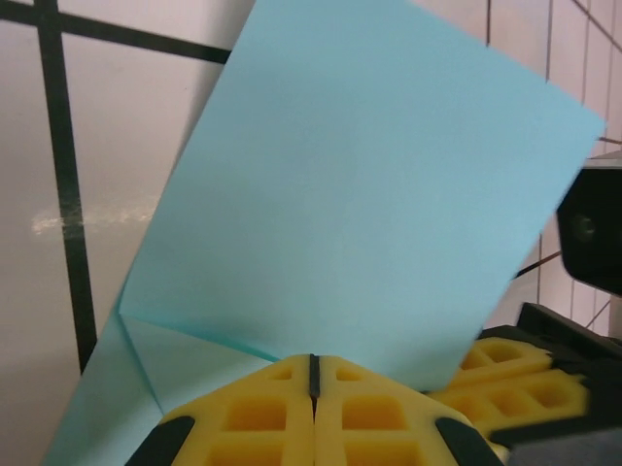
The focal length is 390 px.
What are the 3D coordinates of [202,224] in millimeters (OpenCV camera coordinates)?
(-27, -3, 97)

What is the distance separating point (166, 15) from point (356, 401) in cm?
9.4

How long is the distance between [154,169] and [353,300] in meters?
0.062

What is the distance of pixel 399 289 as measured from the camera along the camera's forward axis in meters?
0.109

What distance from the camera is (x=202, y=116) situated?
9.6 centimetres

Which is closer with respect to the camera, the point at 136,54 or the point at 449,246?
the point at 136,54

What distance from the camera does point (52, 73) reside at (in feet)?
0.247

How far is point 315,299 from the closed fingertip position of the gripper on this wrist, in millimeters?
20

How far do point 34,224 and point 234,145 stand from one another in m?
0.047

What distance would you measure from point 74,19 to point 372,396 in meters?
0.095

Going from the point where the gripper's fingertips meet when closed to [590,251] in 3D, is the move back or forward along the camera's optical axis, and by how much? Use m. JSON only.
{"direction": "forward", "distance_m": 0.039}

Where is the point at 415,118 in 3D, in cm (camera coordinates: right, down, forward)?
(2.8, -3.1, 10.2)

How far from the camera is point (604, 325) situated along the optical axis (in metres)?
0.482

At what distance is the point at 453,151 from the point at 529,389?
71 millimetres

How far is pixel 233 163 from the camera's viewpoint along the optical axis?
0.321 feet

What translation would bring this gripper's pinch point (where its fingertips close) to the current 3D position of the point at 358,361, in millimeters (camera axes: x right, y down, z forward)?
(13, 2, 16)

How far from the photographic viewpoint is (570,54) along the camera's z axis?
0.302 meters

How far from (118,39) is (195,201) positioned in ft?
0.128

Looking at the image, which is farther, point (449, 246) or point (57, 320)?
point (449, 246)

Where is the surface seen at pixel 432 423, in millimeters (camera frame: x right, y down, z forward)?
(20, 31, 62)

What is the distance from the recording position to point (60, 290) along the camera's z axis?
7.9 centimetres

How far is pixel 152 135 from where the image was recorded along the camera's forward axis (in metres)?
0.089

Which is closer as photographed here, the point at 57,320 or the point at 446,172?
the point at 57,320

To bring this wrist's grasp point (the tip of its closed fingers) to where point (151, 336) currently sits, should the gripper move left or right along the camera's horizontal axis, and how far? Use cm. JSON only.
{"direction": "left", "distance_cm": 4.0}

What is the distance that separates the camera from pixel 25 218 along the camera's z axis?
0.243 ft
